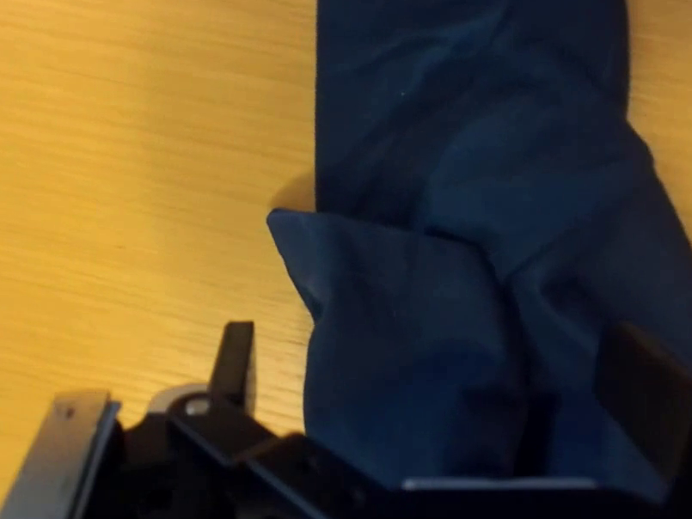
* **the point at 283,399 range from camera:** 29.3 centimetres
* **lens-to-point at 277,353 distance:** 28.6 centimetres
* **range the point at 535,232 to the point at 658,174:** 5.4 centimetres
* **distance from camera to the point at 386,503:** 8.3 centimetres
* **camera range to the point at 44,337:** 29.8 centimetres
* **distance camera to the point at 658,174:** 24.5 centimetres
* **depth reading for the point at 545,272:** 23.6 centimetres
